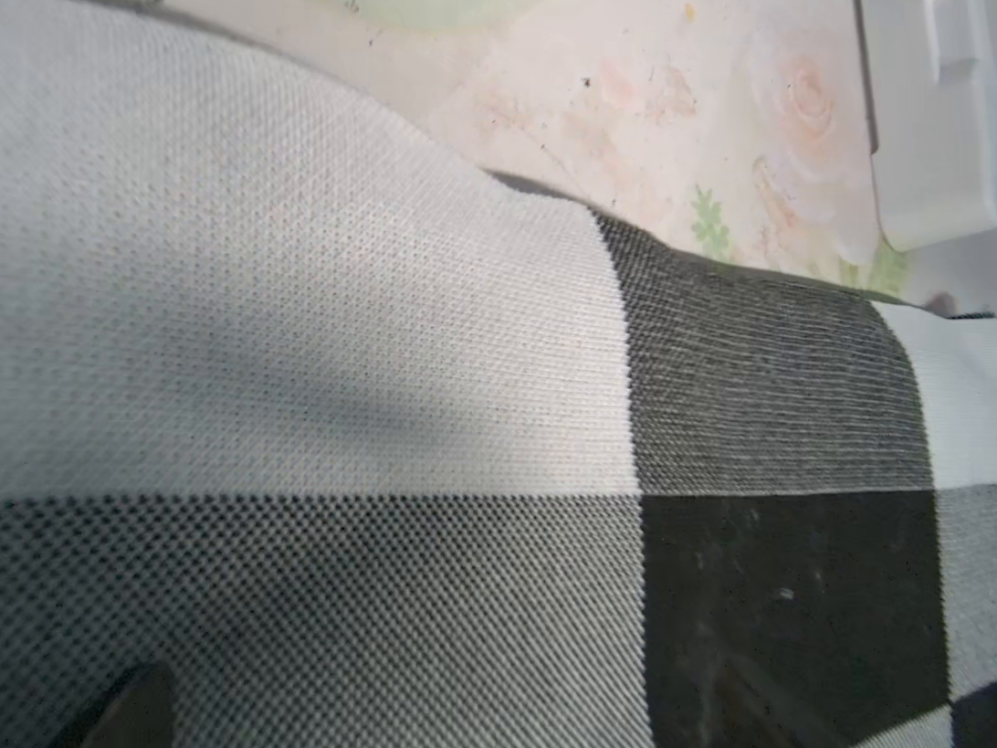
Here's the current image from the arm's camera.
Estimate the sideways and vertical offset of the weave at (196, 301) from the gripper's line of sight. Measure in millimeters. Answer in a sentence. To point right at the weave at (196, 301), I need to shift 42 millimeters to the left and 43 millimeters up.
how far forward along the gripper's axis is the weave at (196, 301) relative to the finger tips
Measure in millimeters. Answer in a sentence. To be level with the weave at (196, 301), the gripper must still advance 33 millimeters.
